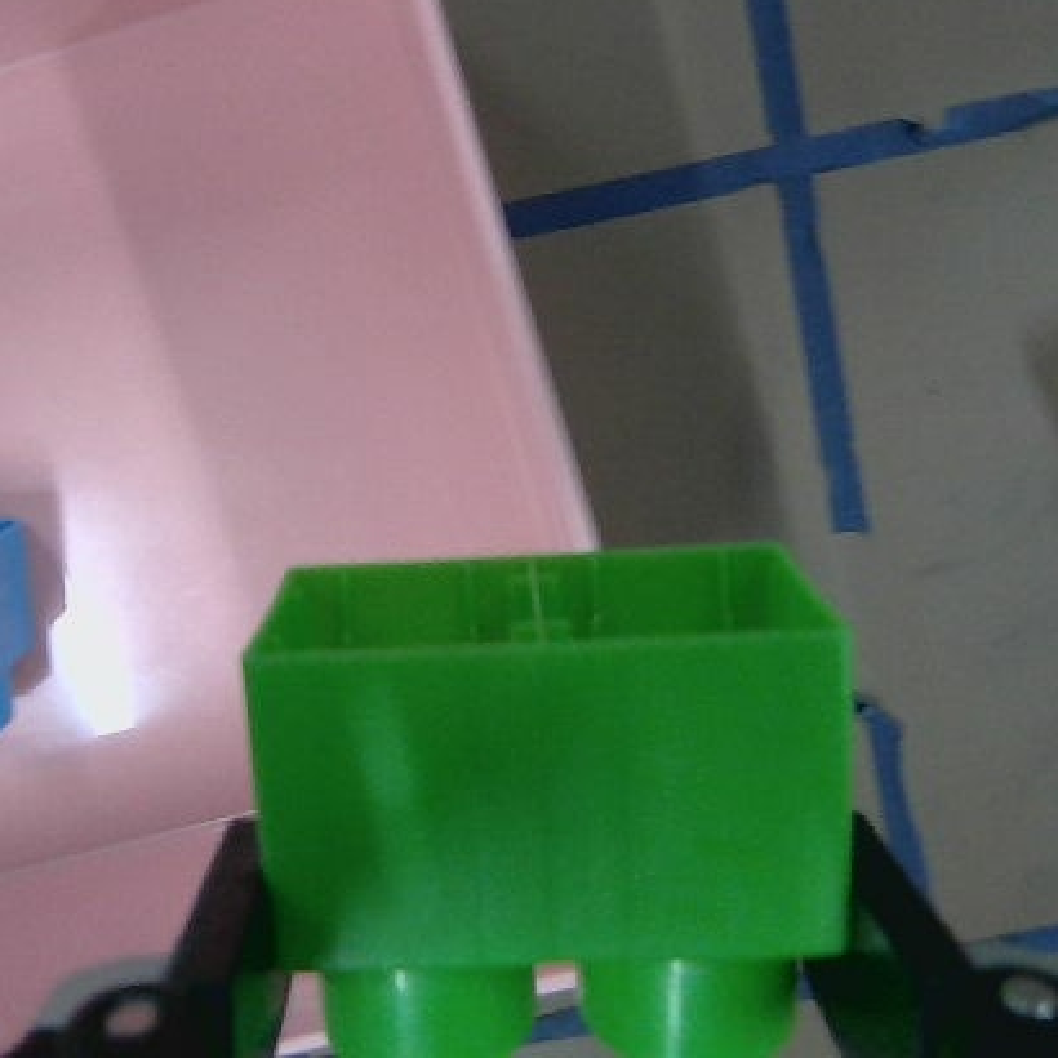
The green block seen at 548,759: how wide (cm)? Around 6.2 cm.
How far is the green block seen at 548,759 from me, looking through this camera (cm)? Around 12.6 cm.
